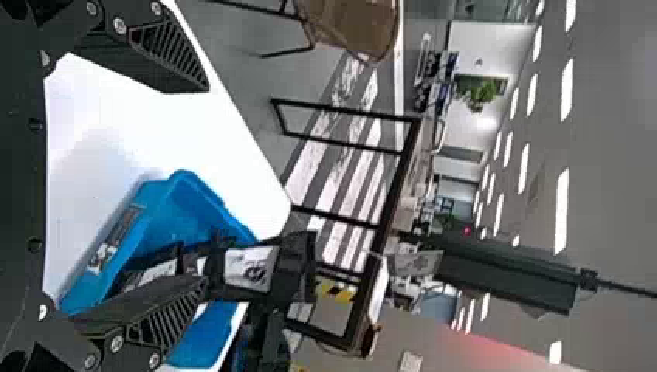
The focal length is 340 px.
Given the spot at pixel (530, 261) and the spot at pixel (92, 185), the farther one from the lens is the spot at pixel (530, 261).
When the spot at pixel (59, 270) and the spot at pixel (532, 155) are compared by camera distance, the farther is the spot at pixel (532, 155).
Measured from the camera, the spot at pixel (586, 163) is 4.10 m away.
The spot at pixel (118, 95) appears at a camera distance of 0.41 m.
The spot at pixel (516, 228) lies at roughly 6.21 m from the camera.
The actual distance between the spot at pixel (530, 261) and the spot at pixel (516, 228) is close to 5.16 m.
